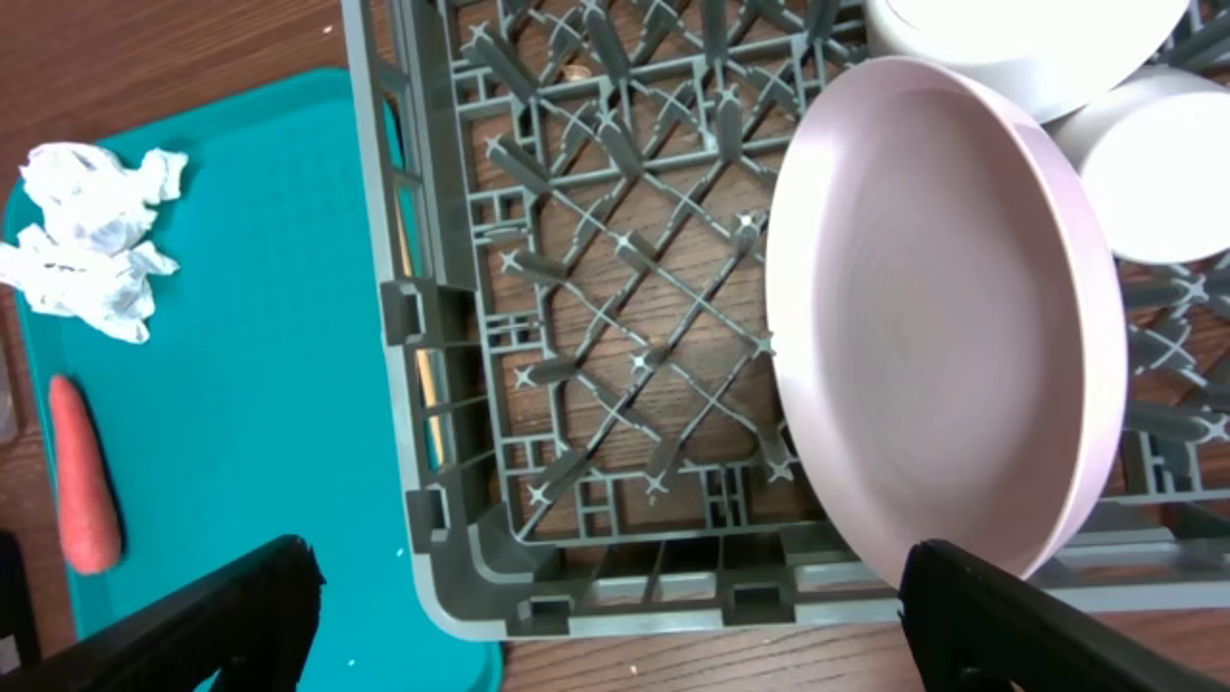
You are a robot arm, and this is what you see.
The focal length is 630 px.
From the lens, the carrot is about forty-one centimetres away.
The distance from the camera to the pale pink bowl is twenty-two centimetres.
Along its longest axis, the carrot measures thirteen centimetres.
